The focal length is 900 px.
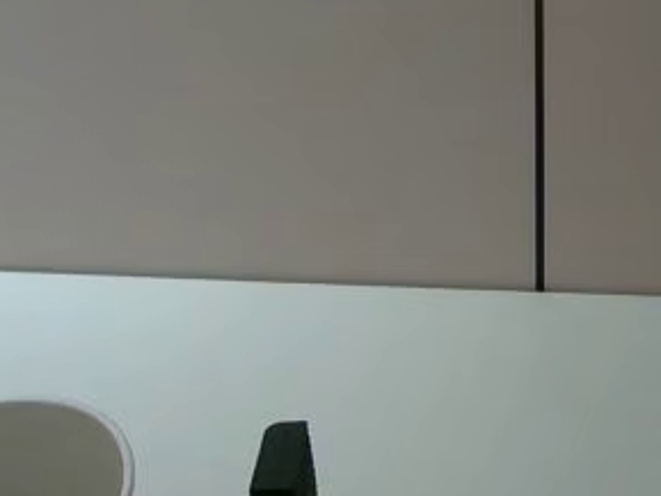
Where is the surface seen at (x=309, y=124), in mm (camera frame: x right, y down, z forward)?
(-10, -65, 474)

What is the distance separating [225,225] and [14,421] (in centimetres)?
23.5

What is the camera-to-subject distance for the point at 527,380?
43.8cm

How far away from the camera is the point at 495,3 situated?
1.346ft

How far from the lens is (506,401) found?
42.9 cm

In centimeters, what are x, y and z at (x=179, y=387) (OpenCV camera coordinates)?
(-7.2, 6.8, 46.9)

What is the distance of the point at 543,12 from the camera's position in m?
0.406

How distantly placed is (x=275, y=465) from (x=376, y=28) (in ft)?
0.999

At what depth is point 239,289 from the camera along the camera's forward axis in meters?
0.530

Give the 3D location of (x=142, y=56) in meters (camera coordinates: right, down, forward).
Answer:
(-0.094, -0.099, 0.475)

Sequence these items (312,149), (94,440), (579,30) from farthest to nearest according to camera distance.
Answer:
(312,149) → (579,30) → (94,440)

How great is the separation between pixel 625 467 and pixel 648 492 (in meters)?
0.016

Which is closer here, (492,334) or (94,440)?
(94,440)

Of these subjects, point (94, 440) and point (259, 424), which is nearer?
point (94, 440)

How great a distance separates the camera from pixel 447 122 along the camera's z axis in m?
0.452

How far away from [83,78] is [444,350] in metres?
0.236

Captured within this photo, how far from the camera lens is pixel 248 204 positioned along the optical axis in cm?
51.2

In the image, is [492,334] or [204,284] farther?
[204,284]

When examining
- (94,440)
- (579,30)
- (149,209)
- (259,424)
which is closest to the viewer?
(94,440)

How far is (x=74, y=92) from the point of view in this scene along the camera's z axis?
49.8 cm

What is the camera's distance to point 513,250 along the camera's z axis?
1.593 feet

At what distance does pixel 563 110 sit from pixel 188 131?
19.9 cm

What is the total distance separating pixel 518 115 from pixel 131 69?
20.1cm
